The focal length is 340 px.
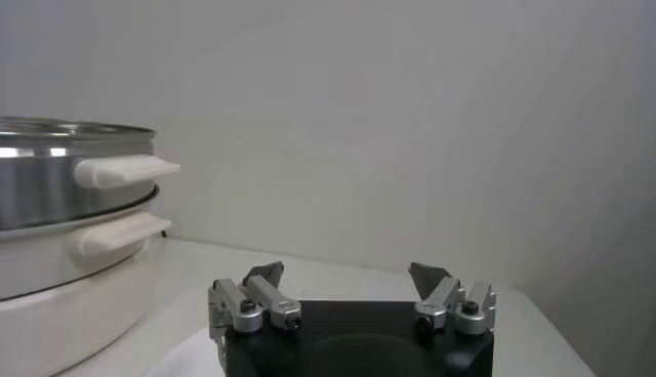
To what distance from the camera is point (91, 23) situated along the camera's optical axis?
1.984ft

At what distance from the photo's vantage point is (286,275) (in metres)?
0.549

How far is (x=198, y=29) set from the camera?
0.587 m

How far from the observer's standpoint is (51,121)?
0.465m

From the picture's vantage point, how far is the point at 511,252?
568 millimetres

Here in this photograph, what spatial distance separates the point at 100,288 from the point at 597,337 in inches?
29.51

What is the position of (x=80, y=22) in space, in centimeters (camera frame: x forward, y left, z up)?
(60.7, 45.8, 30.6)

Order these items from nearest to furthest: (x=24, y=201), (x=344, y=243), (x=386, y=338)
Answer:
(x=386, y=338) < (x=24, y=201) < (x=344, y=243)

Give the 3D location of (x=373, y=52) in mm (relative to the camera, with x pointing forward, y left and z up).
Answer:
(539, -67, 221)

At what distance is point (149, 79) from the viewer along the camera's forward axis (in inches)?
24.21

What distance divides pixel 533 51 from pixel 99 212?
0.598m

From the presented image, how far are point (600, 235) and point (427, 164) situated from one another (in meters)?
0.302

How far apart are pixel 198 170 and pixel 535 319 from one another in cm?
60.8

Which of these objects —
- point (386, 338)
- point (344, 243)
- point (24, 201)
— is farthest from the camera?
point (344, 243)

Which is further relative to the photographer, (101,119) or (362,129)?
(101,119)

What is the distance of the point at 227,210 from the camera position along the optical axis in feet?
2.075

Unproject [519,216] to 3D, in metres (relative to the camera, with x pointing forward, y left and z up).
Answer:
(0.554, -0.311, -0.044)

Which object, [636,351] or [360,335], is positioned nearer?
[360,335]

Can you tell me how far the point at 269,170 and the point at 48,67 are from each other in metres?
0.467

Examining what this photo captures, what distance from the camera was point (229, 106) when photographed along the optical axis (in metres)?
0.604

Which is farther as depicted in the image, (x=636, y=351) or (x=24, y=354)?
(x=636, y=351)

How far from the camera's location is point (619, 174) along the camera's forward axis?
0.521 m

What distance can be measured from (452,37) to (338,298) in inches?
17.02
